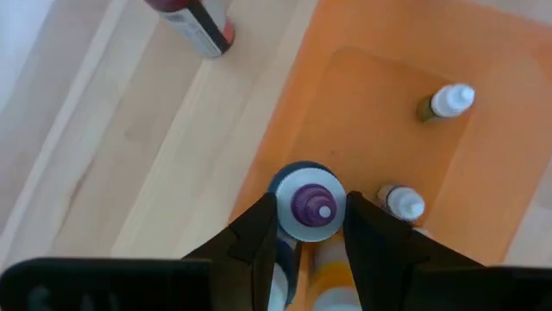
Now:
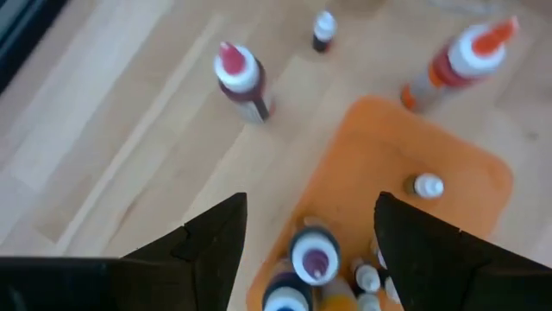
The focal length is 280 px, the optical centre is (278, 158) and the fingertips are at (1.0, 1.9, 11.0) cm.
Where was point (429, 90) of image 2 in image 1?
out of view
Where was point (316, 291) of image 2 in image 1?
[308, 258]
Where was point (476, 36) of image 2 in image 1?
out of view
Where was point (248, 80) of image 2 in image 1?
out of view
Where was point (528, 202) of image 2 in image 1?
out of view
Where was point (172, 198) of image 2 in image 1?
[126, 164]
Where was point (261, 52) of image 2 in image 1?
out of view
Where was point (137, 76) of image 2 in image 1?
[64, 17]
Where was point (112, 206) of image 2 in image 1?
[59, 183]
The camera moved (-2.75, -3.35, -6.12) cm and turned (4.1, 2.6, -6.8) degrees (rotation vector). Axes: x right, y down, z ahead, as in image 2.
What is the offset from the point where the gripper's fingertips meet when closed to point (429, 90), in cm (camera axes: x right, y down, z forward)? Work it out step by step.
In image 1: out of view, so can't triangulate
Depth: about 22.4 cm
Right of the camera = (x - centre x) * depth / focal length = (429 - 278) * 22.4 / 280 = 12.1 cm
Down from the camera = (y - centre y) * depth / focal length = (90 - 158) * 22.4 / 280 = -5.4 cm
From the fingertips = (right, down, depth) - fingertips = (12.1, -5.4, 22.4) - (1.0, 1.9, 11.0) = (11.1, -7.3, 11.4) cm
If I closed now, would that point be between the fingertips? no
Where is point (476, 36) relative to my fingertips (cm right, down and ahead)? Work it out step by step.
In image 1: out of view, so can't triangulate
Depth: about 17.5 cm
Right of the camera: about 12.6 cm
Down from the camera: about -7.7 cm
From the fingertips = (right, down, depth) - fingertips = (12.6, -7.7, 17.5) - (1.0, 1.9, 11.0) = (11.6, -9.6, 6.5) cm
If I closed now, would that point be between the fingertips? no
